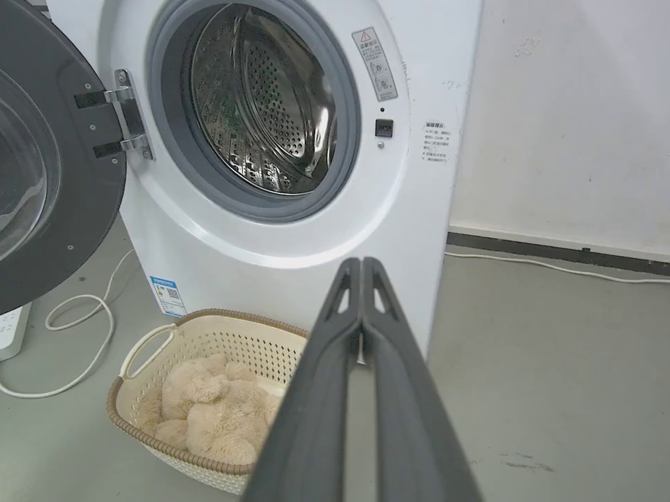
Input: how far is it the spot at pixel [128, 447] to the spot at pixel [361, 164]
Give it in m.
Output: 0.609 m
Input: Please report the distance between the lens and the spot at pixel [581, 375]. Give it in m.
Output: 0.654 m
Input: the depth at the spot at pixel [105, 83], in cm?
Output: 53.1 cm
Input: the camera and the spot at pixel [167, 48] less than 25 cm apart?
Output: no
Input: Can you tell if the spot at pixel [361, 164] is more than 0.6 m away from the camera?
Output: no
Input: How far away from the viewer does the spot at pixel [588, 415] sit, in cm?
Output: 58.5 cm
